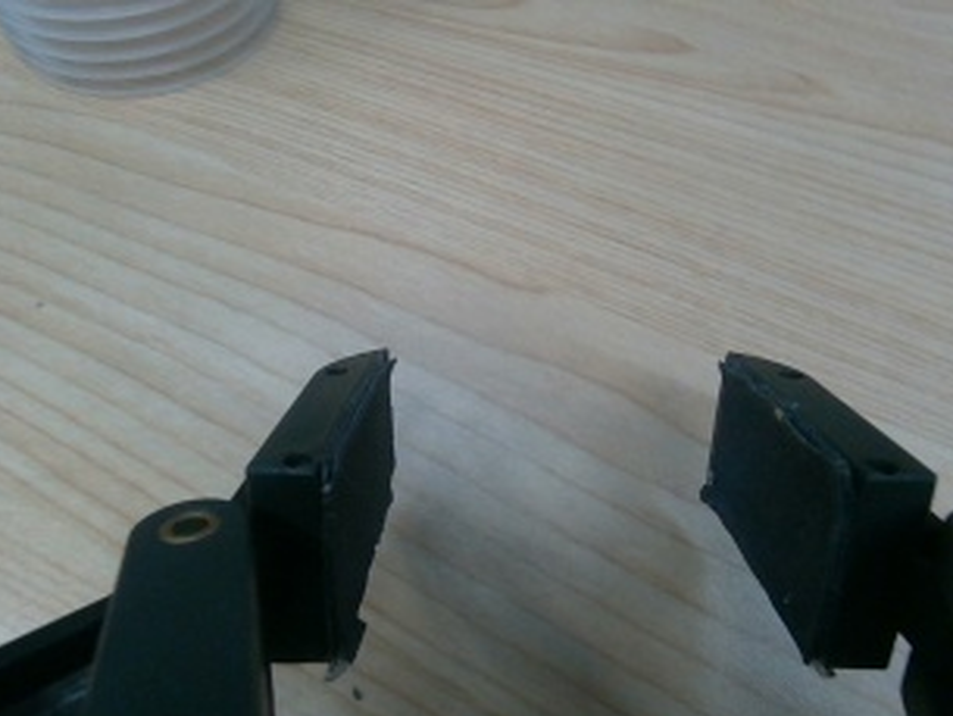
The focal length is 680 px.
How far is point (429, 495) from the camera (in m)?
0.117
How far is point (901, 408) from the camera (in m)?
0.128
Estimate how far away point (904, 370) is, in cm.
13.2
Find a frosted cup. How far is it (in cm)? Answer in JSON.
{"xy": [117, 48], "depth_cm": 16.1}
